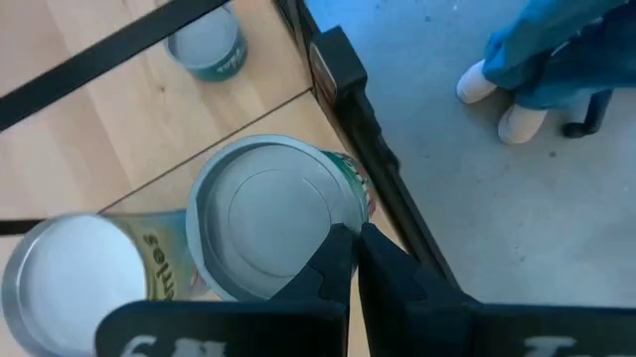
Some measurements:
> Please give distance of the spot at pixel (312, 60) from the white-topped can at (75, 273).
0.207 metres
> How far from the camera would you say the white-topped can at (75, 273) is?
0.148 metres
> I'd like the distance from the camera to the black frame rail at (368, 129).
0.259 metres
